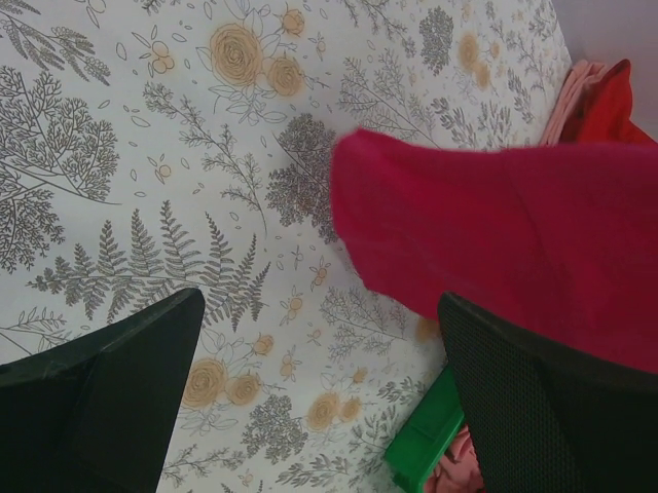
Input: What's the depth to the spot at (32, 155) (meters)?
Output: Somewhere near 0.209 m.
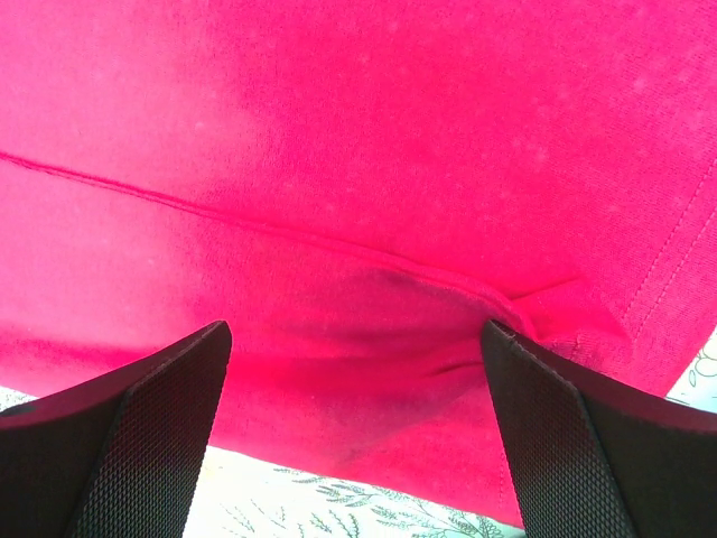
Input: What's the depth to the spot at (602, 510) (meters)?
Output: Somewhere near 0.075 m.
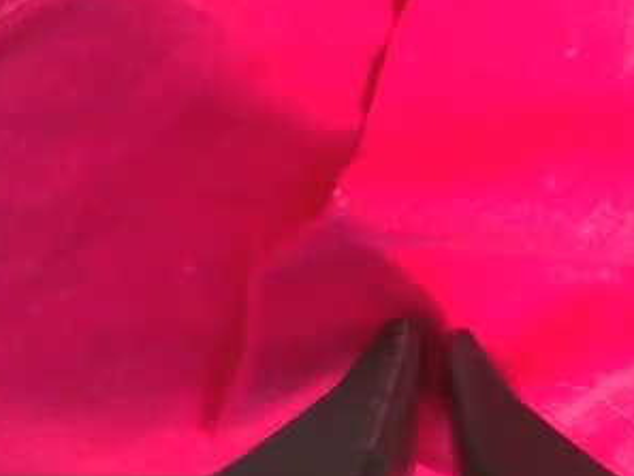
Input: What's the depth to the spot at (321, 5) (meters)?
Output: Somewhere near 0.126 m.
